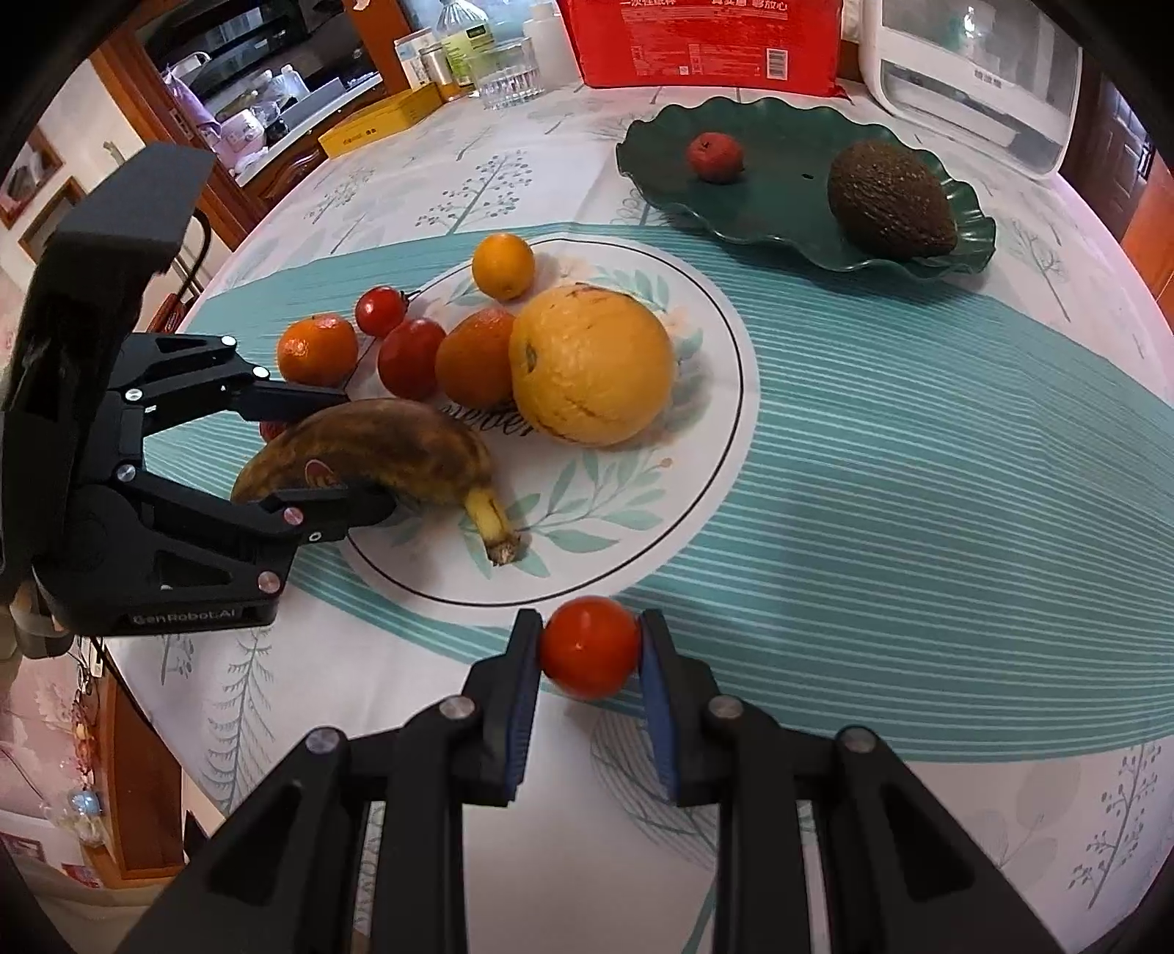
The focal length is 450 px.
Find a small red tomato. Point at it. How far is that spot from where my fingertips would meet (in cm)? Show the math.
Where the fingertips would meet: pixel (592, 627), depth ≈ 12.9 cm
Small red tomato: pixel (588, 650), depth ≈ 10.2 cm
Ahead = object depth - fingertip depth = 10.2 - 12.9 = -2.7 cm
Right of the fingertips ≈ -0.1 cm
Down from the fingertips ≈ -0.2 cm
Straight-line distance = √(ahead² + right² + down²) = √((-2.7)² + (-0.1)² + (-0.2)²) = 2.7 cm
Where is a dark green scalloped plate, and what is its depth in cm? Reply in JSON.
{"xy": [776, 203], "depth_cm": 19.4}
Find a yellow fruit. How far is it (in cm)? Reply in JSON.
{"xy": [593, 365], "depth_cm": 12.1}
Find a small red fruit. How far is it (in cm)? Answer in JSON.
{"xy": [715, 153], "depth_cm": 18.9}
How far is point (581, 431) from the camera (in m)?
0.134
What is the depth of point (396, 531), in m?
0.166
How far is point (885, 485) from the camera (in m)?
0.136
